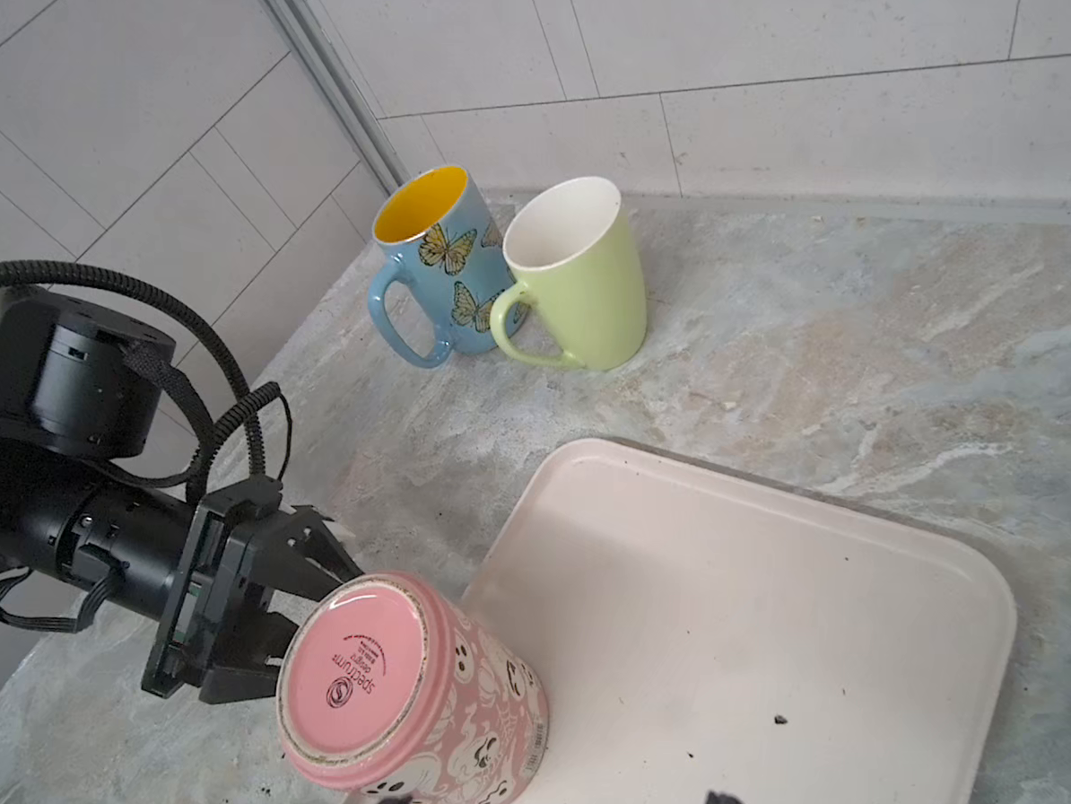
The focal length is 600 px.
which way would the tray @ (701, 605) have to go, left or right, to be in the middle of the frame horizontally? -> left
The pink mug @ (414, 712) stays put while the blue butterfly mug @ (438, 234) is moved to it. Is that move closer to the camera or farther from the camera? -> closer
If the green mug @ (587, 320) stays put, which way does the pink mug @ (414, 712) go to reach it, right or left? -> right
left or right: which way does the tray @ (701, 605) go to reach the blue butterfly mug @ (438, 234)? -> left
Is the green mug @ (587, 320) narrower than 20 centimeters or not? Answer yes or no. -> yes
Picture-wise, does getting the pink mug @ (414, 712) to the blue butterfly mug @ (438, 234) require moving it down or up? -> up
